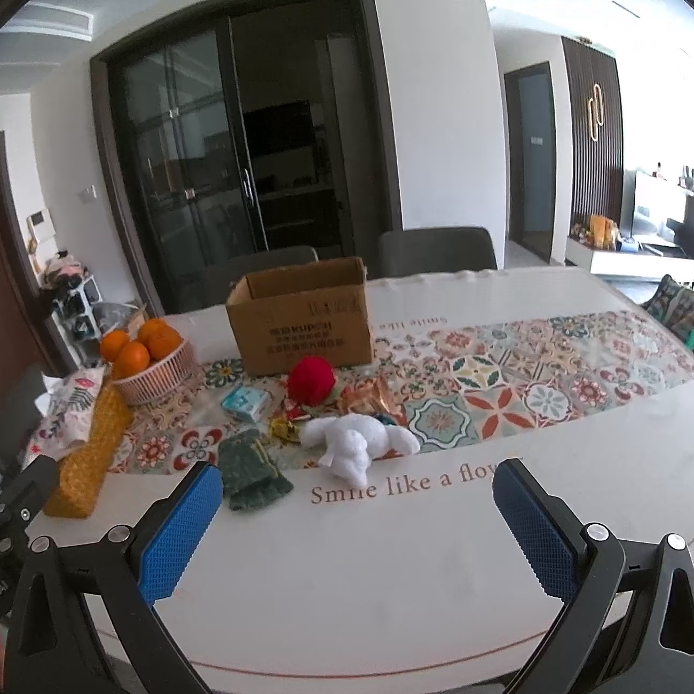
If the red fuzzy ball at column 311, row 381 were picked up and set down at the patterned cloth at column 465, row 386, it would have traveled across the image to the right.
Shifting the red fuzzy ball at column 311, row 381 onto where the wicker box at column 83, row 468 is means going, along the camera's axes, 361 mm left, 136 mm down and 112 mm back.
